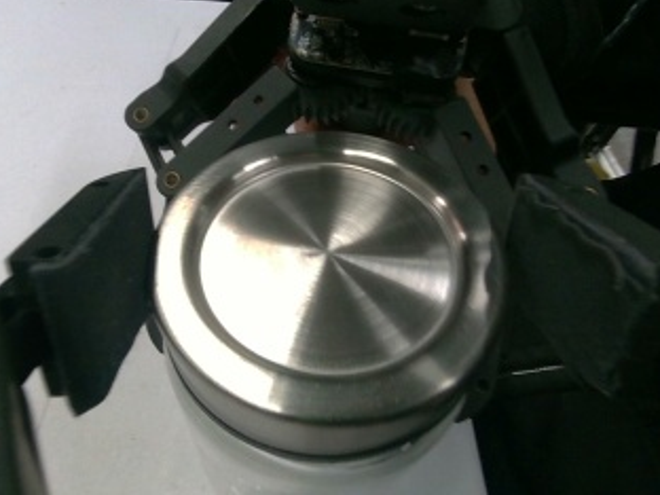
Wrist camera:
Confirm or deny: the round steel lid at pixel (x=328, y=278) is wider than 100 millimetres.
no
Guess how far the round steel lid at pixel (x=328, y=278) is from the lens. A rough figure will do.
The round steel lid at pixel (x=328, y=278) has a depth from the camera of 9 centimetres.
